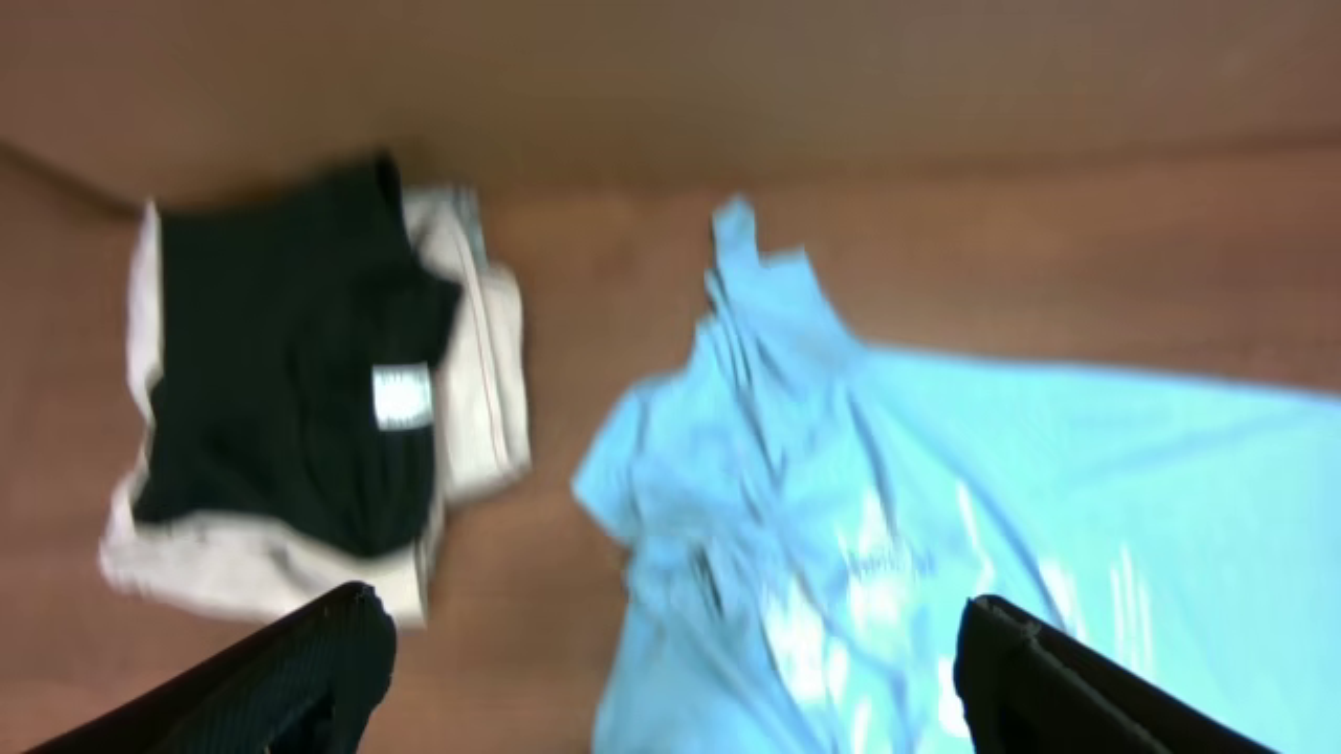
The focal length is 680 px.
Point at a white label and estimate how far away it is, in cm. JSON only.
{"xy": [403, 384], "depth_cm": 39.7}
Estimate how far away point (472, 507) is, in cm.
49.9
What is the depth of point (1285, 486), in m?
0.465
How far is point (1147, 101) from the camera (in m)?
0.468
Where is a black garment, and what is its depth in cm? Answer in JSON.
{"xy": [304, 302], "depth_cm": 40.3}
